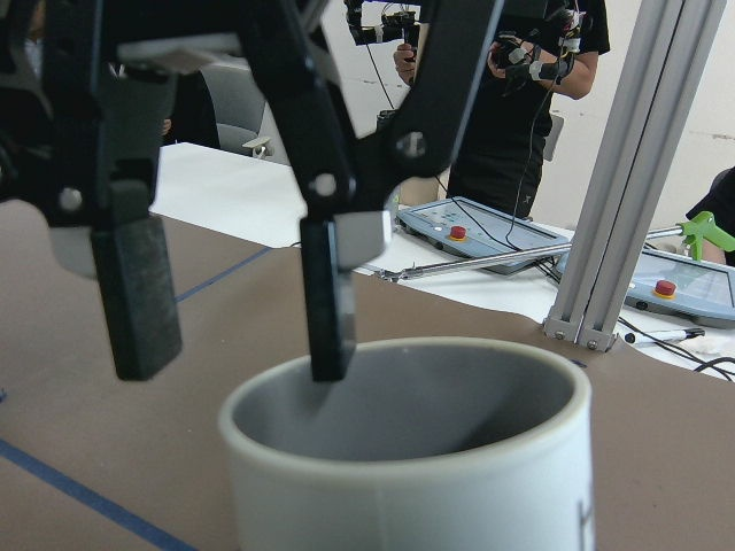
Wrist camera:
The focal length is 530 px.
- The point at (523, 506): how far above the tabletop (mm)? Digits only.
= 215
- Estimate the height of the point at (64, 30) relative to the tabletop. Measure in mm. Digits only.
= 285
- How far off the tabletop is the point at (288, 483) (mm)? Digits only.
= 215
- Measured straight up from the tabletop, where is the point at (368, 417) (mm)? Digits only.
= 187
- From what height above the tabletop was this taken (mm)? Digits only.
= 293
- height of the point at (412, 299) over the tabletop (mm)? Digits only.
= 0
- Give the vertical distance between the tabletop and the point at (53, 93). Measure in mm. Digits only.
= 271
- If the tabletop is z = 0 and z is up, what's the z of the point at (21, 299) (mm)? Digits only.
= 0
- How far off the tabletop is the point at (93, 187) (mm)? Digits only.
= 251
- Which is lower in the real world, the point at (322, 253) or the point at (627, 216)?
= point at (627, 216)
